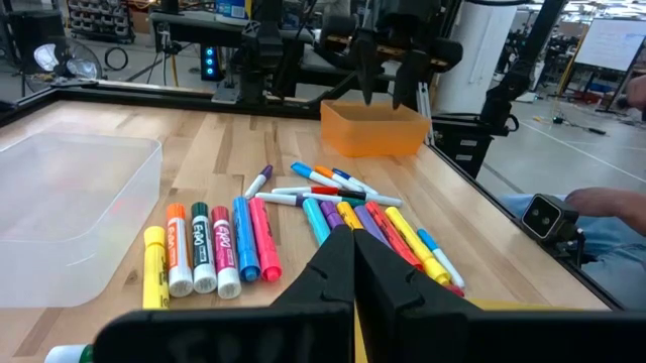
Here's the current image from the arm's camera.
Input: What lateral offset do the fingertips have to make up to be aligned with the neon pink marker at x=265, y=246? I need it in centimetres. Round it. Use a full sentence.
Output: The lateral offset of the neon pink marker at x=265, y=246 from the gripper fingertips is 7 cm left.
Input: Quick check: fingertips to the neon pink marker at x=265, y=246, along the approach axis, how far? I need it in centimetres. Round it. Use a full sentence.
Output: Only counting the approach direction, the neon pink marker at x=265, y=246 is forward of the fingertip plane by 17 cm.
